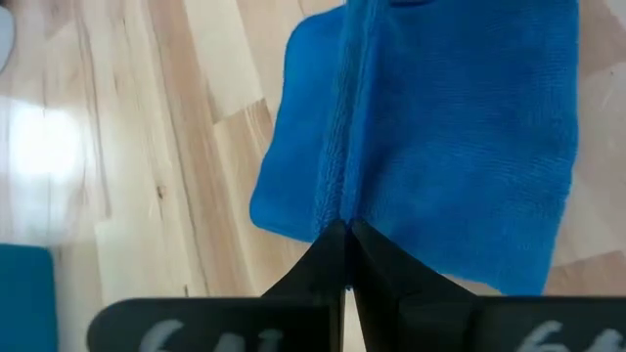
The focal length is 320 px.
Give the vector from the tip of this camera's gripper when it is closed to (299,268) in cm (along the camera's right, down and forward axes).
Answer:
(-1.4, 0.1, -3.9)

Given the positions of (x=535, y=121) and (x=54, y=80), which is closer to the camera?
(x=535, y=121)

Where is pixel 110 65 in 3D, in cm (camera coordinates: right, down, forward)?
(-17.1, -9.5, 26.0)

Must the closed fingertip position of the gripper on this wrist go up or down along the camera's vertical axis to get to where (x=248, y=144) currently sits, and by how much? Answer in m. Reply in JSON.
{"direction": "up", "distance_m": 0.041}

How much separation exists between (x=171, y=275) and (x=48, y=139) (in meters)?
0.191

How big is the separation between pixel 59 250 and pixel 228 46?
0.707ft

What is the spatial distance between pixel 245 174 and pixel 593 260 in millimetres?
175

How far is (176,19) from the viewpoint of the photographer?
0.237 m

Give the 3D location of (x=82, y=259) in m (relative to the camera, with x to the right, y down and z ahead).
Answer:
(-0.181, 0.062, 0.243)

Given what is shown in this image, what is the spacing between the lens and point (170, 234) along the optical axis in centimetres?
21.2

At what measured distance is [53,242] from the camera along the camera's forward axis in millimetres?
260

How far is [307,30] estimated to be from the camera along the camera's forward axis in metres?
0.182

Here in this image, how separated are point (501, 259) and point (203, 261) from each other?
163 millimetres

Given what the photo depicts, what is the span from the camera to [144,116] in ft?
0.776

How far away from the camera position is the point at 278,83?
0.642ft

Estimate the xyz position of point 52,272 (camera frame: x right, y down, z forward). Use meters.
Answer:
(-0.215, 0.075, 0.255)

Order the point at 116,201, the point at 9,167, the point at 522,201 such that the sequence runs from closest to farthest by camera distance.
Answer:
the point at 522,201 → the point at 116,201 → the point at 9,167

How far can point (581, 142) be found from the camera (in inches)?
5.25

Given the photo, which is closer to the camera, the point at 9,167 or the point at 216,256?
the point at 216,256

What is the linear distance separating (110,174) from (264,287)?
15.9 centimetres

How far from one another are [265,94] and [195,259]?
11.4 cm

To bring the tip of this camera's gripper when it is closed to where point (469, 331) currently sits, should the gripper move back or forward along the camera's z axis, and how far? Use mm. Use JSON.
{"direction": "back", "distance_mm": 73}

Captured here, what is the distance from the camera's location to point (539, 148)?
0.129 m

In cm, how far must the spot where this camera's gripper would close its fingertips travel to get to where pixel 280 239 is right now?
7.9

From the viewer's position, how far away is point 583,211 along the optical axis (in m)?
0.131

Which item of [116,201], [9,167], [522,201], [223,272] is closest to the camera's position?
[522,201]

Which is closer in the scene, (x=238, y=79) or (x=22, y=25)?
(x=238, y=79)
